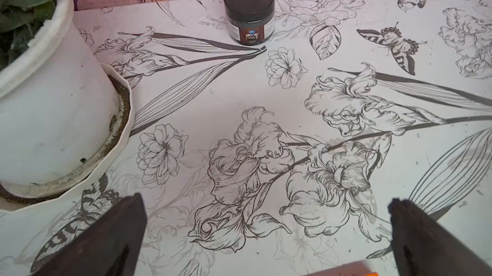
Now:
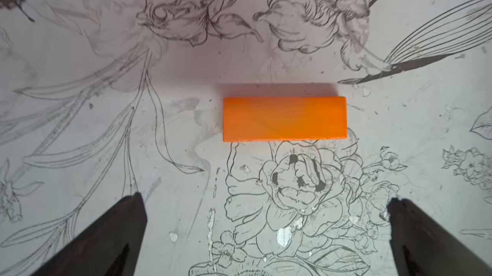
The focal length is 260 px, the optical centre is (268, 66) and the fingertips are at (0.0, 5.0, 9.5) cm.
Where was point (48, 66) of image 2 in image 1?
out of view
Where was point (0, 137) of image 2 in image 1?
out of view
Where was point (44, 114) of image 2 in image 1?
out of view
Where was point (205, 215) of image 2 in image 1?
out of view
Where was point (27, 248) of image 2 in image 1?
out of view
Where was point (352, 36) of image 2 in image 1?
[363, 208]
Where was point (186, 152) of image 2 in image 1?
out of view
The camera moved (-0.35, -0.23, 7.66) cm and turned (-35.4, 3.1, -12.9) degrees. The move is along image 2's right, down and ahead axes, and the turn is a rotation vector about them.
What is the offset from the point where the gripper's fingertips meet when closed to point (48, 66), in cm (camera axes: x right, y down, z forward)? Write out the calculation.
Match in image 1: out of view, so can't triangulate
Estimated depth ≈ 18.3 cm
Right of the camera = (x − centre x) × depth ÷ focal length = (48 − 268) × 18.3 ÷ 260 = -15.5 cm
Down from the camera = (y − centre y) × depth ÷ focal length = (66 − 66) × 18.3 ÷ 260 = 0.0 cm
From the fingertips = (right, down, depth) − fingertips = (-15.5, 0.0, 18.3) − (0.0, 5.0, 9.5) = (-15.5, -5.0, 8.8) cm
Between the fingers? no
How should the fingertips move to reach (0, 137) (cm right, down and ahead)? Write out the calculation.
Match in image 1: out of view, so can't triangulate
Estimated depth ≈ 17.7 cm
Right of the camera ≈ -18.3 cm
Down from the camera ≈ 4.5 cm
From the fingertips = (right, down, depth) − fingertips = (-18.3, 4.5, 17.7) − (0.0, 5.0, 9.5) = (-18.3, -0.5, 8.2) cm
Between the fingers? no
